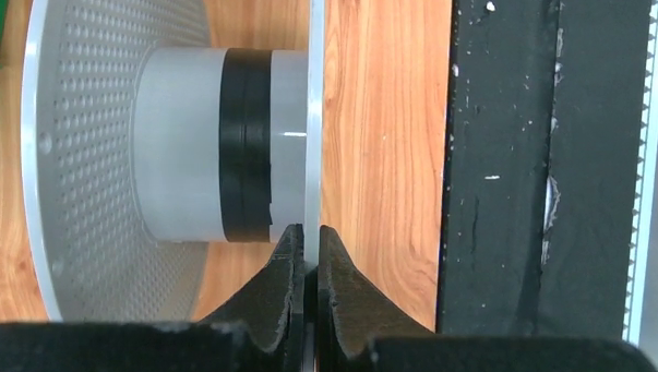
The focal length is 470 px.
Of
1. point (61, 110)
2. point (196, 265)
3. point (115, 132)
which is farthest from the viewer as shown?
point (196, 265)

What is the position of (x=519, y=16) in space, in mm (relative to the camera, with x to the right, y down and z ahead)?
(117, -104, 291)

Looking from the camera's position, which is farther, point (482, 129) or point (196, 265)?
point (482, 129)

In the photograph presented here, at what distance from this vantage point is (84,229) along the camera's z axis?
0.127 meters

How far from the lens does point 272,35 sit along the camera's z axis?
0.296m

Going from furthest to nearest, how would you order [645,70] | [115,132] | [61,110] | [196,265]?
1. [645,70]
2. [196,265]
3. [115,132]
4. [61,110]

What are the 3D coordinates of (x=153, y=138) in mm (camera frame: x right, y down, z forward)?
(-59, -16, 158)

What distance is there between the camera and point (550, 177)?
11.74 inches

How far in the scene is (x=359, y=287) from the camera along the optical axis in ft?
0.316

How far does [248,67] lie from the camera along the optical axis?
16.9cm

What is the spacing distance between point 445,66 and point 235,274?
19.2 centimetres

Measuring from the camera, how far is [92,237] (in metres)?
0.131

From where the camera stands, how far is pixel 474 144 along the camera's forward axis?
0.987ft

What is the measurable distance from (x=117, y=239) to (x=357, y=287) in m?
0.088

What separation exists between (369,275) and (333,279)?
0.217m

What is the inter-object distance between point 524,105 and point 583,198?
6.9cm

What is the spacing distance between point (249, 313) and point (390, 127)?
23.4cm

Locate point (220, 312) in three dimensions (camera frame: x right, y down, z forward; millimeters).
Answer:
(-19, 22, 82)

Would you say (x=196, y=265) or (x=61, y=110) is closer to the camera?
(x=61, y=110)

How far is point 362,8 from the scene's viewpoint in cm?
29.4

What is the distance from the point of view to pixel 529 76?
0.295 m

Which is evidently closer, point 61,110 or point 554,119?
point 61,110

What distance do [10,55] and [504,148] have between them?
32.5 cm
